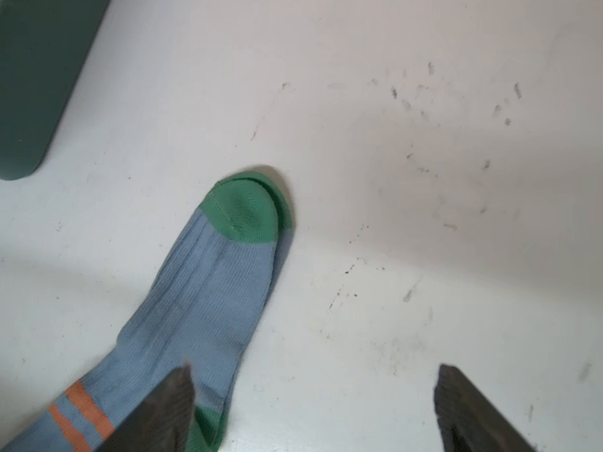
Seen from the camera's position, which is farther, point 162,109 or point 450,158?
point 162,109

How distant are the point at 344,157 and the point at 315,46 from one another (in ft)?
0.35

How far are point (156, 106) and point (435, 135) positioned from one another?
24.8cm

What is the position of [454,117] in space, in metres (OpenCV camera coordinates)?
(0.125, -0.083, 0.262)

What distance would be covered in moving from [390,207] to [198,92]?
198 mm

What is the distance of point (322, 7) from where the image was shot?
30.0 cm

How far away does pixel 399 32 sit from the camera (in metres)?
0.28

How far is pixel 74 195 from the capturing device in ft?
0.98

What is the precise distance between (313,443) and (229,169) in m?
0.20

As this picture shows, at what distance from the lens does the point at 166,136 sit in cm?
29.7

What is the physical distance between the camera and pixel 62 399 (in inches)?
10.22

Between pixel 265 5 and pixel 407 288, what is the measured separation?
275mm

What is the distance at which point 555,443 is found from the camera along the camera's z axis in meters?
0.21

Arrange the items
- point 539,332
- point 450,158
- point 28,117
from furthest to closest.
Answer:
point 28,117, point 450,158, point 539,332

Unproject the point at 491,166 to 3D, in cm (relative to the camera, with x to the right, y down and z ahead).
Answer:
(14.7, -4.4, 25.1)

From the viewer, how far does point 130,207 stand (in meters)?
0.29

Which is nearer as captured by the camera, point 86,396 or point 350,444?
point 350,444

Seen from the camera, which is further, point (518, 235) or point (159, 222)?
point (159, 222)

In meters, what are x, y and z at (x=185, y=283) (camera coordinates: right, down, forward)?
(-0.090, 0.041, 0.269)

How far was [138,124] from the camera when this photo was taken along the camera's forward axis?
30.3cm

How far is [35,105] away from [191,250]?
184 mm

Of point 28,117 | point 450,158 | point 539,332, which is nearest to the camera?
point 539,332

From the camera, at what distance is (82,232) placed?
291mm
